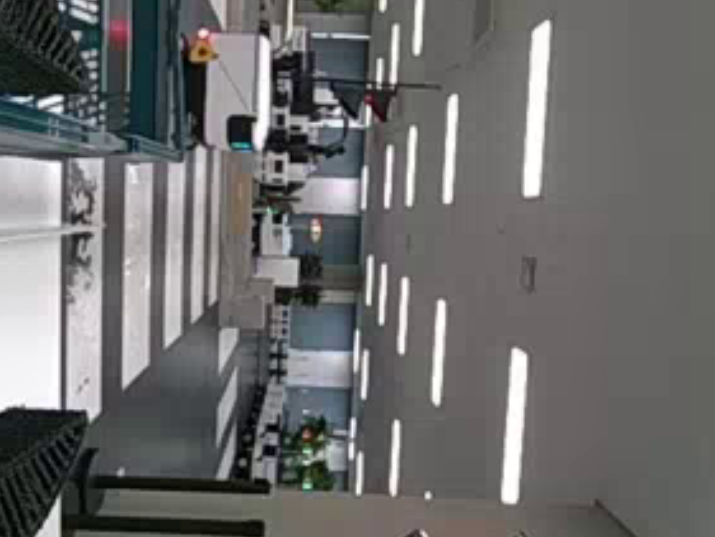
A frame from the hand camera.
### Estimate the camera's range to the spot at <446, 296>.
The camera is 653.0 cm from the spot at <446, 296>.

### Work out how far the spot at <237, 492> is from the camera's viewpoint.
Somewhere near 264.4 cm.

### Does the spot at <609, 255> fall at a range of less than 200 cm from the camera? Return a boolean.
False

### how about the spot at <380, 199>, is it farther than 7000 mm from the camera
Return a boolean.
True

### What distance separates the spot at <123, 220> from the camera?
Around 291.2 cm.

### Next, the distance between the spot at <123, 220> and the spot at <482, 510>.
Close to 249.0 cm.

